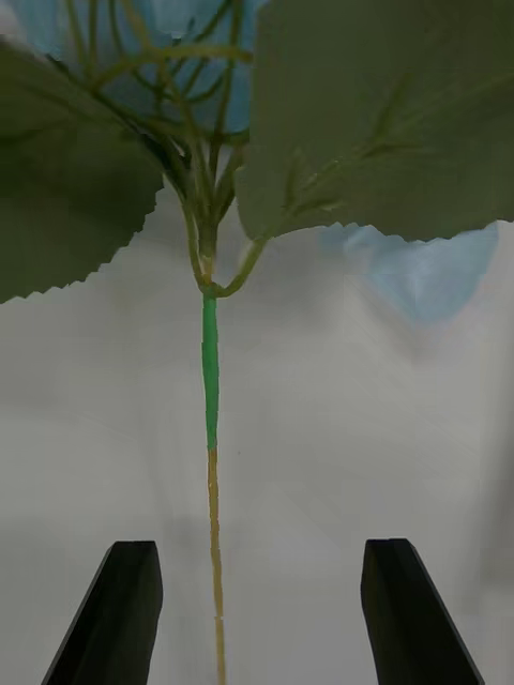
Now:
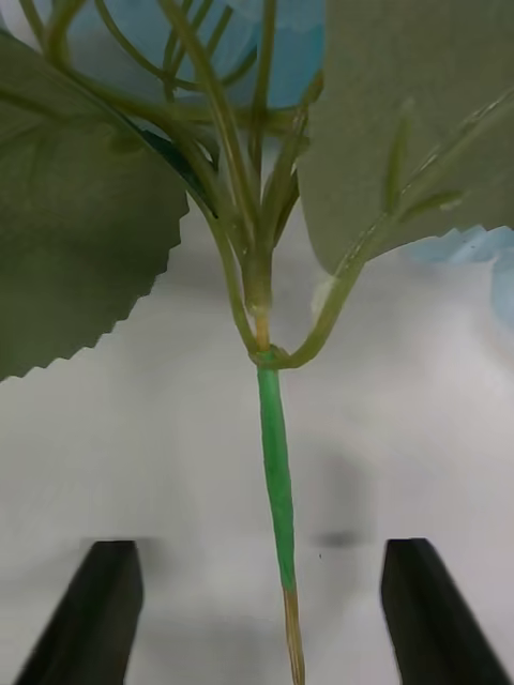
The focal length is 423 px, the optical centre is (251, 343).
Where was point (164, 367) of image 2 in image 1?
[135, 301]
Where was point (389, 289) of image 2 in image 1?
[303, 261]
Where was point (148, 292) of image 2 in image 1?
[127, 244]
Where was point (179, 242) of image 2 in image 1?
[153, 210]
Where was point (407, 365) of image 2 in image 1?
[311, 317]
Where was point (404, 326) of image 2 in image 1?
[311, 289]
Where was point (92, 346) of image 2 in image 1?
[83, 280]
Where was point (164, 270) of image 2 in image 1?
[140, 229]
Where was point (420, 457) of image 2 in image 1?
[315, 385]
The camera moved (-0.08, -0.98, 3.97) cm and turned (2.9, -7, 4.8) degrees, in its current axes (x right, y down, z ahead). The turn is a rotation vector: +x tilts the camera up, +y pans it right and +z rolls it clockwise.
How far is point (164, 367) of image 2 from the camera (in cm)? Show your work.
Match in image 1: (135, 301)
Lens distortion: small
With the camera's turn undone = (135, 301) rotated by (-2.9, 7, -4.8) degrees = (187, 331)
Parallax in y = 331 - 367 = -36 px
Pixels from centre = 331 - 343 = -12 px
Depth = (focal length · move down - pixels from centre · move ahead) / parallax = (423 · (-0.98) - (-12) · 3.97) / (-36) = (-414.54 - (-47.64)) / (-36) = -366.9 / (-36) = 10.2 cm
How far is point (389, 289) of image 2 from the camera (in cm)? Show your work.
Match in image 1: (303, 261)
Lens distortion: small
With the camera's turn undone = (303, 261) rotated by (-2.9, 7, -4.8) degrees = (349, 275)
Parallax in x = 349 - 389 = -40 px
Pixels from centre = 349 - 251 = 98 px
Depth = (focal length · move right - pixels from centre · move ahead) / parallax = (423 · (-0.08) - 98 · 3.97) / (-40) = (-33.84 - 389.06) / (-40) = -422.9 / (-40) = 10.6 cm
